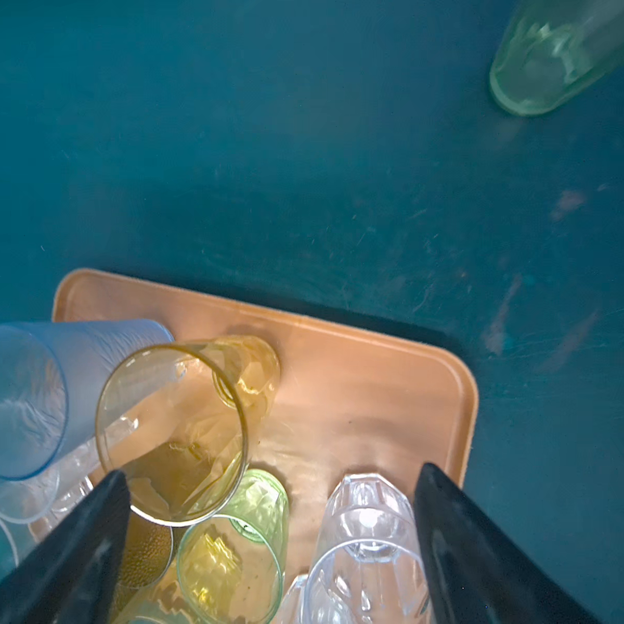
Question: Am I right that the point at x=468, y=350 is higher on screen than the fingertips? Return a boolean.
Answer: True.

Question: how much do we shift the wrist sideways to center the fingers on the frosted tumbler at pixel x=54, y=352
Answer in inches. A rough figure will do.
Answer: Close to 4 in left.

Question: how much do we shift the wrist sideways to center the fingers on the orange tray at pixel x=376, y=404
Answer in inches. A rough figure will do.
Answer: Close to 4 in right.

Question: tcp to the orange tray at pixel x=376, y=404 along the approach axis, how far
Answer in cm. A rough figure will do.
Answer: Roughly 15 cm ahead of the tips.

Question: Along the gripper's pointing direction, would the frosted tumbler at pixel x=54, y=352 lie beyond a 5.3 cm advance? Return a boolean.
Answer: true

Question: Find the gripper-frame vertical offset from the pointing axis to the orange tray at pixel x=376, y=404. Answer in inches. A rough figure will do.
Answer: It's 5 in down in the gripper's frame.

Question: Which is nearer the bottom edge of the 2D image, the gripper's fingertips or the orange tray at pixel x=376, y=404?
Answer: The gripper's fingertips are closer to the bottom edge than the orange tray at pixel x=376, y=404.

